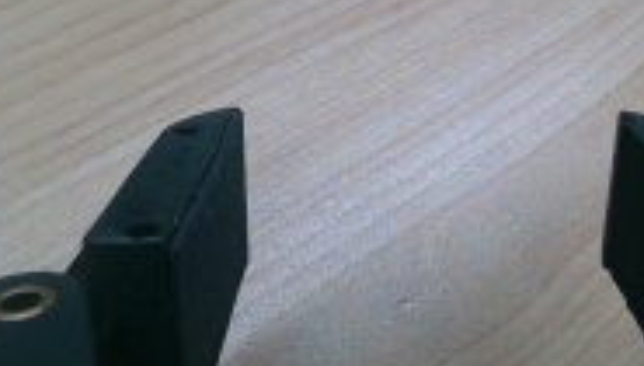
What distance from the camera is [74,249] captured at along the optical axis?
128mm

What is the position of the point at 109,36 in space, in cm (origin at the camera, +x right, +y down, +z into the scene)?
(-4.3, -3.0, 15.3)

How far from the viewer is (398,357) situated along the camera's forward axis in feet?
0.392

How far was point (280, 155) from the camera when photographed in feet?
0.458

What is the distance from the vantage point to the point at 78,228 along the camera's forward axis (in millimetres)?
130

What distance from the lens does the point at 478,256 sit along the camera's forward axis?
0.130m

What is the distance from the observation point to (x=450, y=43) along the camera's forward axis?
15.6 centimetres

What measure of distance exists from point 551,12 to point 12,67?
11.3cm

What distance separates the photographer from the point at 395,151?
0.141m

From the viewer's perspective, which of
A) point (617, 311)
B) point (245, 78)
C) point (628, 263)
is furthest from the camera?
point (245, 78)

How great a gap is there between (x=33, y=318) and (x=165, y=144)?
0.097 ft

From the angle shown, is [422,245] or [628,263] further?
[422,245]

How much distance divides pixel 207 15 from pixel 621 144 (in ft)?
0.309

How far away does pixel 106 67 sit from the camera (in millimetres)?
149

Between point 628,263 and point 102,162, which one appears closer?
point 628,263

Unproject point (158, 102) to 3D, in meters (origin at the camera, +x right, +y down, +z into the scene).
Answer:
(-0.031, -0.015, 0.145)

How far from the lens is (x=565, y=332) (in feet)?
0.401

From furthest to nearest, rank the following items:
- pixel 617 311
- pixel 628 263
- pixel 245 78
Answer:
1. pixel 245 78
2. pixel 617 311
3. pixel 628 263

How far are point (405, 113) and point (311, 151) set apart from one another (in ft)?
0.067

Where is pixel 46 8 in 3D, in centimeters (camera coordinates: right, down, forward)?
(-5.7, -3.6, 15.7)
